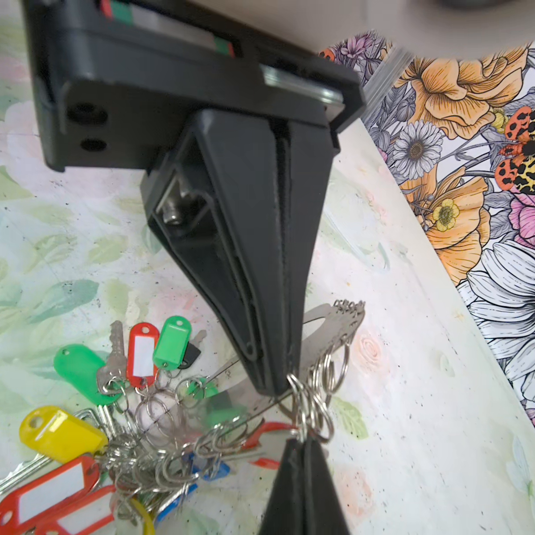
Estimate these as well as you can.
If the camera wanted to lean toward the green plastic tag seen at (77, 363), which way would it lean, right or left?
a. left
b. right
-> a
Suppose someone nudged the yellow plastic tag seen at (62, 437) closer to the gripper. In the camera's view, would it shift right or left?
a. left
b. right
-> b
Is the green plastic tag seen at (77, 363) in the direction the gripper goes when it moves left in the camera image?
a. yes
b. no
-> a
